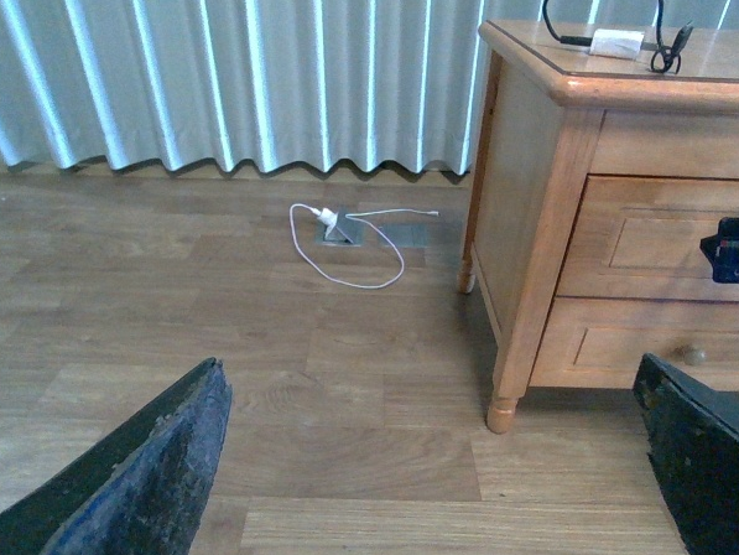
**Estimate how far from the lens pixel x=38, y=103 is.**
around 135.3 cm

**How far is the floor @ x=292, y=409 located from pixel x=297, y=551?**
around 22.6 cm

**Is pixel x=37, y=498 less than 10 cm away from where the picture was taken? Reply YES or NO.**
YES

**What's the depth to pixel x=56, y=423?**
around 74.3 cm

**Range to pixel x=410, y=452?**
around 70.6 cm

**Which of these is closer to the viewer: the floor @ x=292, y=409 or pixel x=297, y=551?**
pixel x=297, y=551

